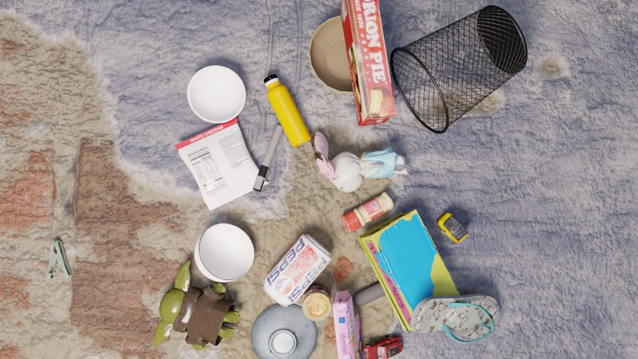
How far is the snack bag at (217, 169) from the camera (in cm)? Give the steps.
Edges: (204, 131), (236, 198)
Actual span ≈ 14.7 cm
Apparent span = sqrt((236 - 204)^2 + (198 - 131)^2) = 74 px
Focal length ≈ 530 px
Distance from the camera = focal length * actual span / apparent span = 530 * 14.7 / 74 = 105.3 cm
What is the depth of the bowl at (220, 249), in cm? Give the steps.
Edges: (194, 253), (254, 252)
Actual span ≈ 11.8 cm
Apparent span = sqrt((254 - 194)^2 + (253 - 252)^2) = 60 px
Distance from the camera = focal length * actual span / apparent span = 530 * 11.8 / 60 = 104.2 cm
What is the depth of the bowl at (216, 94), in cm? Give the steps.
Edges: (186, 94), (245, 94)
Actual span ≈ 11.6 cm
Apparent span = 245 - 186 = 59 px
Distance from the camera = focal length * actual span / apparent span = 530 * 11.6 / 59 = 104.2 cm
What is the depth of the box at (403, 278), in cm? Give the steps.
Edges: (365, 232), (414, 330)
Actual span ≈ 22.0 cm
Apparent span = sqrt((414 - 365)^2 + (330 - 232)^2) = 110 px
Distance from the camera = focal length * actual span / apparent span = 530 * 22.0 / 110 = 106.0 cm
